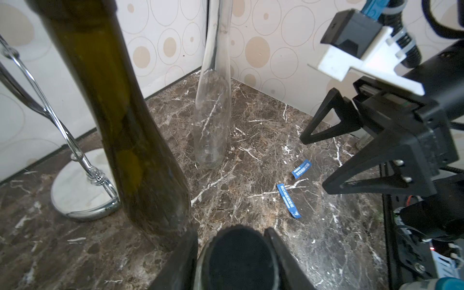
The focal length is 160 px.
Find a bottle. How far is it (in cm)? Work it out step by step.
Location: (213, 103)
Edges: (198, 83), (230, 84)
Apparent size = sqrt((230 - 198)^2 + (84 - 83)^2) = 32 px
Actual size: about 5.1 cm
Distance from the camera = focal length * actual size / apparent size = 160 * 5.1 / 32 = 25.5 cm
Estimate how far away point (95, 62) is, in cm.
7.4
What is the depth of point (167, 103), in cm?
51.7
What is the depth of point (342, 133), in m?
0.24
